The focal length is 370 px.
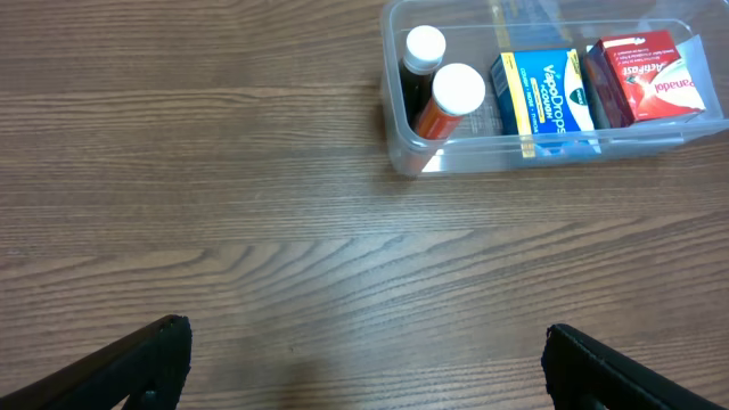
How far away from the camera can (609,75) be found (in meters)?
0.34

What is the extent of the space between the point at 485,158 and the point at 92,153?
359 millimetres

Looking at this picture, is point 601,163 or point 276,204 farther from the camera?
point 601,163

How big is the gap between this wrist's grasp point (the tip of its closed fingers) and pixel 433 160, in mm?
222

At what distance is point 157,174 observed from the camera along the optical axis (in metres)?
0.34

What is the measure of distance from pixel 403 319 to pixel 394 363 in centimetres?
3.9

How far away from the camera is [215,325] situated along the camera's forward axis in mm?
318

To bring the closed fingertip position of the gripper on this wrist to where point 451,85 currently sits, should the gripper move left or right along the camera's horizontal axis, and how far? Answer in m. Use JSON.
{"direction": "right", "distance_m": 0.055}

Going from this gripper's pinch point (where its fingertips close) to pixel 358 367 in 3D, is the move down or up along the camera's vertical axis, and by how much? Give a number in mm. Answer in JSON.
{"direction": "down", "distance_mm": 106}

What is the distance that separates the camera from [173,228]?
1.093 feet

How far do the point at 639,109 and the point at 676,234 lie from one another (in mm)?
151

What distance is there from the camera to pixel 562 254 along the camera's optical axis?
0.36 meters

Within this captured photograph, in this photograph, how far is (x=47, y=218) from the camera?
1.067 ft

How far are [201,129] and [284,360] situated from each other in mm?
229

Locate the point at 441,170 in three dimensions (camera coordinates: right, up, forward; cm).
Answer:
(7.1, 3.4, 35.0)

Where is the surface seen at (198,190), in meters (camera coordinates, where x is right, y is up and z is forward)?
(-0.156, 0.014, 0.343)

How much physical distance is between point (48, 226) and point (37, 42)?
189 millimetres

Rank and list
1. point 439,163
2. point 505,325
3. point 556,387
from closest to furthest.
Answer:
1. point 556,387
2. point 439,163
3. point 505,325

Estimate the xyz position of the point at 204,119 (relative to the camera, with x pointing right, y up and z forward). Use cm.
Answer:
(-15.8, 8.5, 36.0)

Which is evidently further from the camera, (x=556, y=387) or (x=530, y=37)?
(x=530, y=37)

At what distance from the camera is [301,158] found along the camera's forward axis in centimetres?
35.9

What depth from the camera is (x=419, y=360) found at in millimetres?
326

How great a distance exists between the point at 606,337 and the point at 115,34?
56.8cm

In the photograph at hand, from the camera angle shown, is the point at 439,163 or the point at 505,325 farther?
the point at 505,325

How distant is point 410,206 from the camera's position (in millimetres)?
358

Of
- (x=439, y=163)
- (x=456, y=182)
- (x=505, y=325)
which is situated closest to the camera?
(x=439, y=163)

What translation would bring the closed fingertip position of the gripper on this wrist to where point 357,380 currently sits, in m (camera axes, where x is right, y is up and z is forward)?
(-0.007, -0.117, 0.222)
